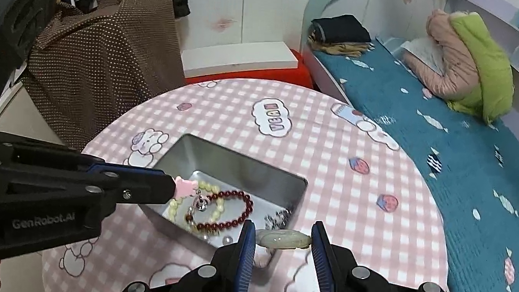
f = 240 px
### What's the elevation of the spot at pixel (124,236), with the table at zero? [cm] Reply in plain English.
It's 0.0 centimetres up.

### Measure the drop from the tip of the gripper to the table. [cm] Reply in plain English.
I'd estimate 11.6 centimetres.

